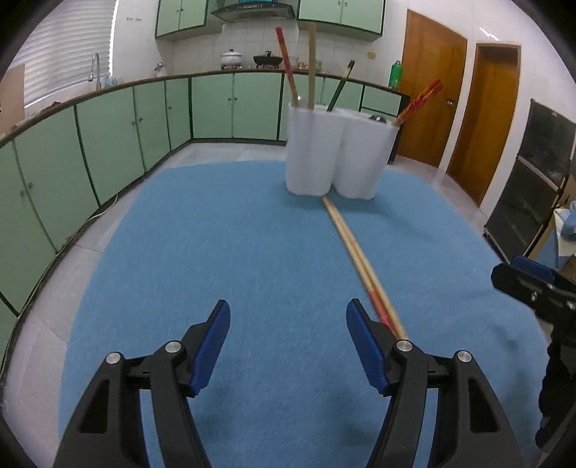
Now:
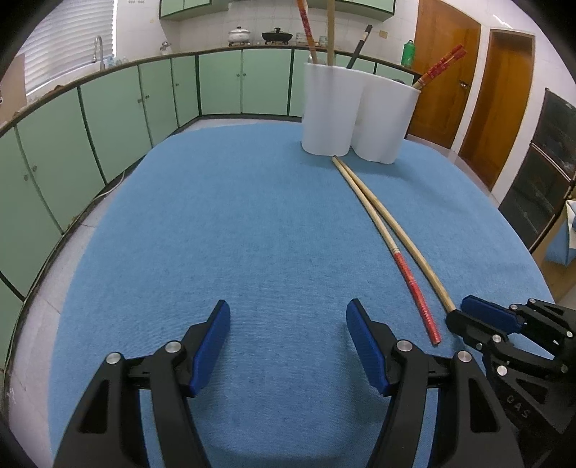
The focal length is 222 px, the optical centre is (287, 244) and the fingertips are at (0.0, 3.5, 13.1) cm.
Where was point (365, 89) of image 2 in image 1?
[344, 131]
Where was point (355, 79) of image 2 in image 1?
[334, 122]
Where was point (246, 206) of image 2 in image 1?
[232, 249]
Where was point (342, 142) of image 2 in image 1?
[323, 182]
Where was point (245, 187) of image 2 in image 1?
[232, 232]
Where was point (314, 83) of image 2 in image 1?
[295, 127]
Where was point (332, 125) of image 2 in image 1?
[313, 167]
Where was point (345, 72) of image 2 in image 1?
[325, 117]
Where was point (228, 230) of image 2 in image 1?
[217, 274]
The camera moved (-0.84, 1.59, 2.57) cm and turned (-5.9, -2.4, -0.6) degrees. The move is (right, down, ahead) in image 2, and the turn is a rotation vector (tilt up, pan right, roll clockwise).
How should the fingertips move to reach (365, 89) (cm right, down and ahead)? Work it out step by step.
In image 1: (344, 131)
Lens distortion: too large to triangulate
Depth: about 20.1 cm
Right of the camera: about 9.1 cm
Down from the camera: about -18.1 cm
From the fingertips = (right, down, depth) - fingertips = (9.1, -18.1, 20.1) - (0.0, 3.5, 13.1) = (9.1, -21.6, 7.0) cm
Between the fingers? no
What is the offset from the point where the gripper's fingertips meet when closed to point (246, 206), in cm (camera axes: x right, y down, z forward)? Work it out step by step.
In image 1: (232, 249)
Lens distortion: small
Corrected for the turn = (232, 249) rotated by (5.9, 2.4, 0.6) degrees = (242, 226)
Disparity in y = 226 - 206 = 20 px
Pixels from centre = 226 - 244 = -18 px
Depth = (focal length * move down - pixels from centre * move ahead) / disparity = (222 * 1.59 - (-18) * 2.57) / 20 = (352.98 - (-46.26)) / 20 = 399.24 / 20 = 20.0 cm
Right of the camera: about -3.8 cm
Down from the camera: about -3.5 cm
From the fingertips = (right, down, depth) - fingertips = (-3.8, -3.5, 20.0) - (0.0, 3.5, 13.1) = (-3.8, -7.0, 6.9) cm
Between the fingers? no
